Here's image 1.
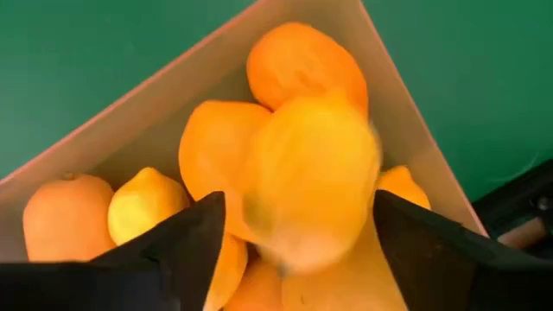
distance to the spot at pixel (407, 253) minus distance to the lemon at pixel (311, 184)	-1 inch.
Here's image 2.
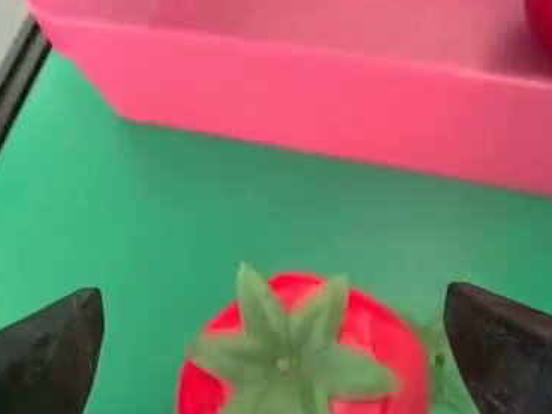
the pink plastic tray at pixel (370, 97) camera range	6 inches.
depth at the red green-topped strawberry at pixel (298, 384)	4 inches.
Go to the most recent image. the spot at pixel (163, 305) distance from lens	7 inches.
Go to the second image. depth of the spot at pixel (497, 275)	7 inches.
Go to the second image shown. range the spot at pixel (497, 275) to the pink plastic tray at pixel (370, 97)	3 inches.
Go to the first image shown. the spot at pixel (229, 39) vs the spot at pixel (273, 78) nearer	The spot at pixel (273, 78).
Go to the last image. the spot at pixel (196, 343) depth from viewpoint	5 inches.
